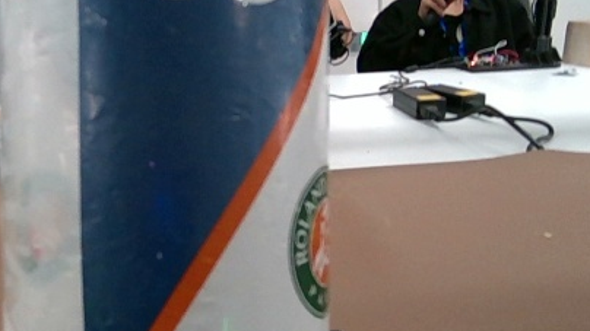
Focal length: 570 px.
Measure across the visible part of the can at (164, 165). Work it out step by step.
Physical size ~ 6.2 cm
Edges: (0, 166), (325, 165)
Size in the image = sqrt((325 - 0)**2 + (166 - 165)**2) = 325 px
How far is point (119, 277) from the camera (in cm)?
9.7
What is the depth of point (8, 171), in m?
0.106
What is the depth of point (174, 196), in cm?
9.6
